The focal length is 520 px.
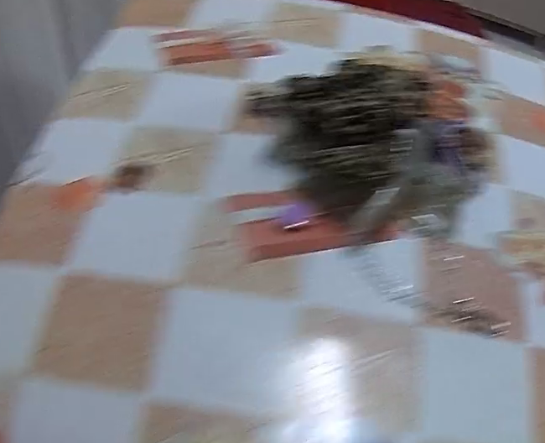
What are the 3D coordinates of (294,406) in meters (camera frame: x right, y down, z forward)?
(0.010, 0.087, 0.234)

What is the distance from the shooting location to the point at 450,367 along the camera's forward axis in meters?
0.25

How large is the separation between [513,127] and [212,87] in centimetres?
24.1

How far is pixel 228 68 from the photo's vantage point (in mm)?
404

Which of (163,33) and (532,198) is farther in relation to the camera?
(163,33)

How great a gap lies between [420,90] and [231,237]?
0.521 ft

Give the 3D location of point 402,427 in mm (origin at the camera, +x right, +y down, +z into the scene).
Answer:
(63, 97, 229)

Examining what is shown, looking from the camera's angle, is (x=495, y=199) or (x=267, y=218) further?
(x=495, y=199)

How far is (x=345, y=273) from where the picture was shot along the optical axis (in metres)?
0.28

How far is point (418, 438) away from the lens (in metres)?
0.23

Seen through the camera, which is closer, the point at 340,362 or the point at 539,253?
the point at 340,362

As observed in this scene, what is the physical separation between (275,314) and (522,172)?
22.7 centimetres

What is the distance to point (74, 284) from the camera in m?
0.27

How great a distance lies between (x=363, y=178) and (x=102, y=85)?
8.84 inches

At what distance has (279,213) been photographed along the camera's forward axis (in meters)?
0.31

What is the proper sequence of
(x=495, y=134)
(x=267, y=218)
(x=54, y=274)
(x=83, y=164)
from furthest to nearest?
(x=495, y=134)
(x=83, y=164)
(x=267, y=218)
(x=54, y=274)

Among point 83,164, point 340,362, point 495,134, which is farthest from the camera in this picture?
point 495,134

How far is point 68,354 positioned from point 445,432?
7.69 inches

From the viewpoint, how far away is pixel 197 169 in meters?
0.33

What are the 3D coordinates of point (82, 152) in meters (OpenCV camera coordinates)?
(-0.129, -0.053, 0.339)

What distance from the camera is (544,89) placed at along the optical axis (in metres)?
0.44

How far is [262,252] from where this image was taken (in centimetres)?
29.1

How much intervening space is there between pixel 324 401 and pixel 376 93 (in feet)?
0.63
